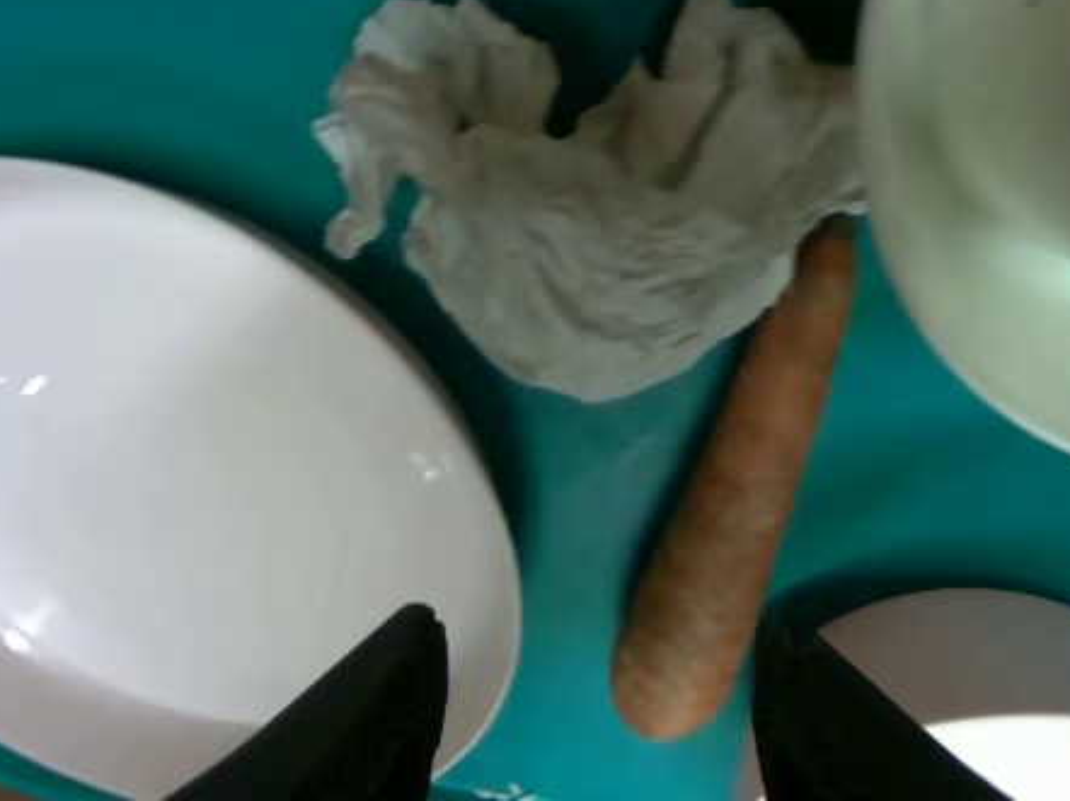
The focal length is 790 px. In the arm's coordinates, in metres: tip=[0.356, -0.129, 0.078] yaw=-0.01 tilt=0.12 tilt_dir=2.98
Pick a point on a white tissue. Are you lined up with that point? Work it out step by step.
White tissue: at (596, 243)
Spot straight below the gripper: (645, 369)
Gap right in the image ≈ -0.005 m
Gap up in the image ≈ 0.039 m
Image right, in the arm's axes = (cos(yaw), sin(yaw)) = (cos(-0.01), sin(-0.01)) = (1.000, -0.010)
Image up, in the arm's axes = (-sin(yaw), cos(yaw)) = (0.010, 1.000)
Move = gap right · image right + gap up · image up = -0.005 · (1.000, -0.010) + 0.039 · (0.010, 1.000) = (-0.005, 0.039) m
Target = tip + move = (0.356, -0.129) + (-0.005, 0.039) = (0.351, -0.090) m
Distance to move = √((-0.005)² + 0.039²) = 0.039 m
Lined up (within 0.02 m)? 0.039 ≥ 0.02, so no
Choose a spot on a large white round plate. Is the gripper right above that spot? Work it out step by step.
Large white round plate: at (156, 482)
Spot straight below the gripper: (645, 369)
Gap right in the image ≈ -0.121 m
Gap up in the image ≈ -0.039 m
Image right, in the arm's axes = (cos(yaw), sin(yaw)) = (cos(-0.01), sin(-0.01)) = (1.000, -0.010)
Image up, in the arm's axes = (-sin(yaw), cos(yaw)) = (0.010, 1.000)
Move = gap right · image right + gap up · image up = -0.121 · (1.000, -0.010) + (-0.039) · (0.010, 1.000) = (-0.121, -0.038) m
Target = tip + move = (0.356, -0.129) + (-0.121, -0.038) = (0.235, -0.167) m
Distance to move = √((-0.121)² + (-0.038)²) = 0.127 m
Lined up (within 0.02 m)? 0.127 ≥ 0.02, so no
